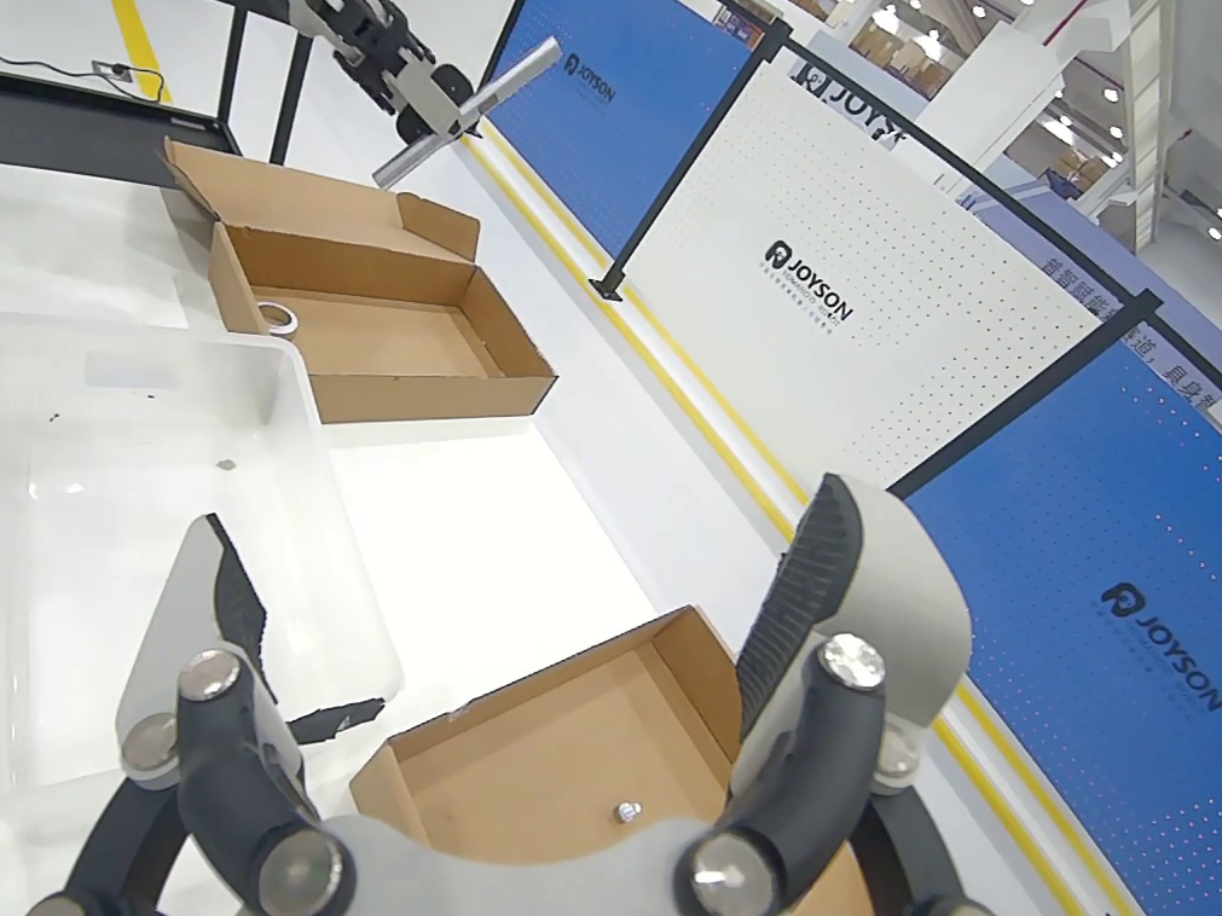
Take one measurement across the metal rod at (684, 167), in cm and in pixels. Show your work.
Actual span ≈ 114.4 cm
Edge pixels: (602, 295), (780, 20)
Span in the image = √((780 − 602)² + (295 − 20)²) = 328 px
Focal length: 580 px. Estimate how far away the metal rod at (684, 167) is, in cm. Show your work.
Depth = focal length × actual span ÷ span in the image = 580 × 114.4 ÷ 328 = 202.3 cm
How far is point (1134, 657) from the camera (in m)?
1.444
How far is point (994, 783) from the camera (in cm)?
164.9
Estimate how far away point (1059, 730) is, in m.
1.575
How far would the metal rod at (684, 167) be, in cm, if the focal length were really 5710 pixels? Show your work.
Depth = focal length × actual span ÷ span in the image = 5710 × 114.4 ÷ 328 = 1991.5 cm
